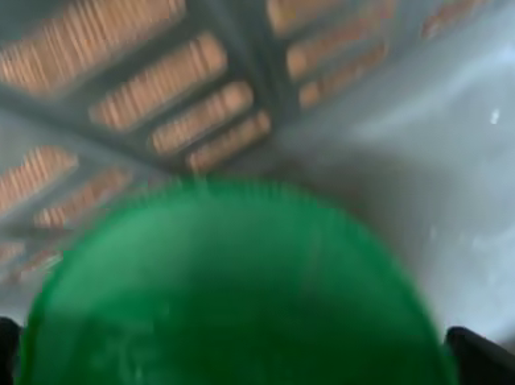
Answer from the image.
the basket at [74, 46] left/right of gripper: left
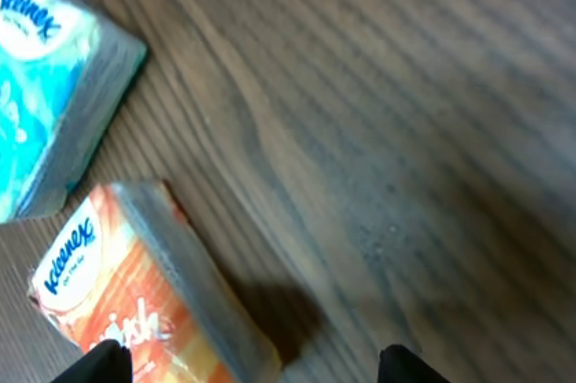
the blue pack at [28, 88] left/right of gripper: left
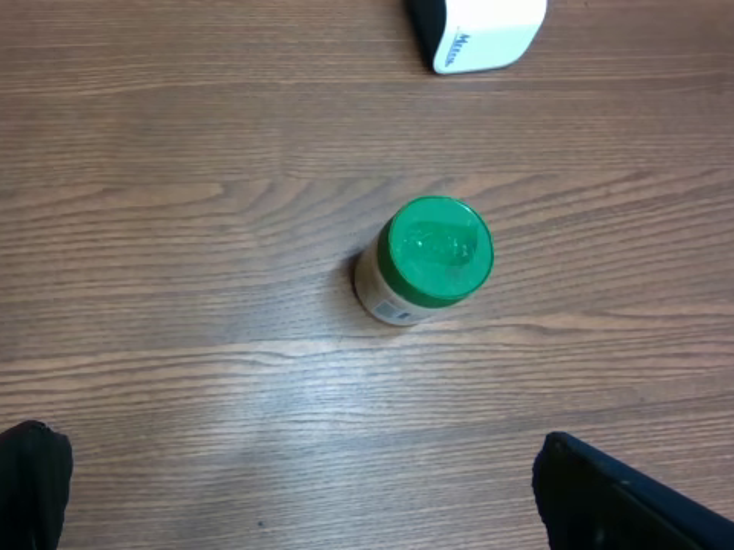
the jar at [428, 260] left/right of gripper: right
